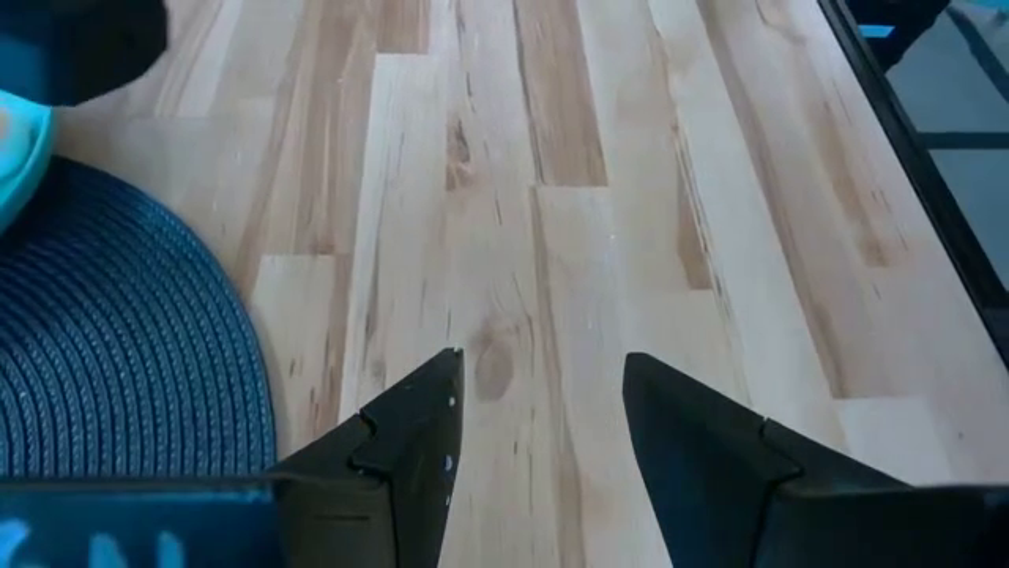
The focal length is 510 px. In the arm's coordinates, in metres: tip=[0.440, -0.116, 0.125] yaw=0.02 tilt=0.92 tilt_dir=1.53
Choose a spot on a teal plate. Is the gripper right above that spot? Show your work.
Teal plate: pixel (33, 171)
Spot straight below the gripper: (511, 493)
Error right in the image: about -0.229 m
Error up in the image: about 0.135 m
Image right, in the arm's axes = (cos(yaw), sin(yaw)) = (cos(0.02), sin(0.02)) = (1.000, 0.020)
Image up, in the arm's axes = (-sin(yaw), cos(yaw)) = (-0.020, 1.000)
Move = error right * image right + error up * image up = -0.229 * (1.000, 0.020) + 0.135 * (-0.020, 1.000) = (-0.232, 0.130) m
New position = tip + move = (0.440, -0.116) + (-0.232, 0.130) = (0.208, 0.014) m
Distance to move = sqrt((-0.232)^2 + 0.130^2) = 0.266 m
Lined up (within 0.02 m)? 0.266 >= 0.02, so no
